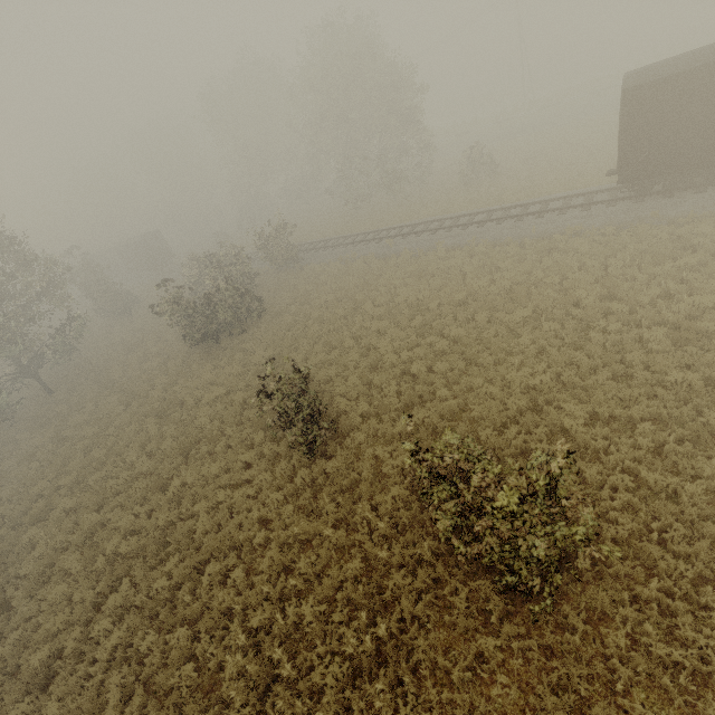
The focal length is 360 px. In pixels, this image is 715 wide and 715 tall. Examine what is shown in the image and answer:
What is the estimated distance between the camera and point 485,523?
622 centimetres

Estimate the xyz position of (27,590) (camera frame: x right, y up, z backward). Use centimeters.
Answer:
(-1077, -760, -1166)

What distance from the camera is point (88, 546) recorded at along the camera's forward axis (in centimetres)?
1169

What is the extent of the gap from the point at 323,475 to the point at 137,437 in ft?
34.5

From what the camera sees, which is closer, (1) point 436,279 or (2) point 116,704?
(2) point 116,704

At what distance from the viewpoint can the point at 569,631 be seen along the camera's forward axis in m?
6.54

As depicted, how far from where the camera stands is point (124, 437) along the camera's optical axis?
1712 centimetres

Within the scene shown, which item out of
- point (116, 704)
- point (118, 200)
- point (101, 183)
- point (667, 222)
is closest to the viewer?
point (116, 704)

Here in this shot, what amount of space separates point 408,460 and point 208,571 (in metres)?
7.15

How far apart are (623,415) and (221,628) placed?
11324 mm

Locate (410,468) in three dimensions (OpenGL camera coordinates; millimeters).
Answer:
(1506, -3156, -10148)

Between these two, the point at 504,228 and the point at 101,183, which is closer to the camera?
the point at 504,228

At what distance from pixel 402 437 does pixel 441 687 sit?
591 centimetres

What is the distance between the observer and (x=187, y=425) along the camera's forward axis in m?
16.5

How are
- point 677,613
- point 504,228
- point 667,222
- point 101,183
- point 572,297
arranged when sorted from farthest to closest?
point 101,183 → point 504,228 → point 667,222 → point 572,297 → point 677,613

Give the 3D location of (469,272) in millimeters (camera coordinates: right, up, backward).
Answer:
(5575, 4243, -17750)

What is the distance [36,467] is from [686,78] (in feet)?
108

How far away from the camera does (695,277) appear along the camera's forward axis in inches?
460

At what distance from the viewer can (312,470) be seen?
11.8 metres

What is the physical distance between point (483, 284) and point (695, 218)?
28.1ft

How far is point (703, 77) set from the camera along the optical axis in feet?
42.4

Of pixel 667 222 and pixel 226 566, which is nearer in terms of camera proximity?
pixel 226 566
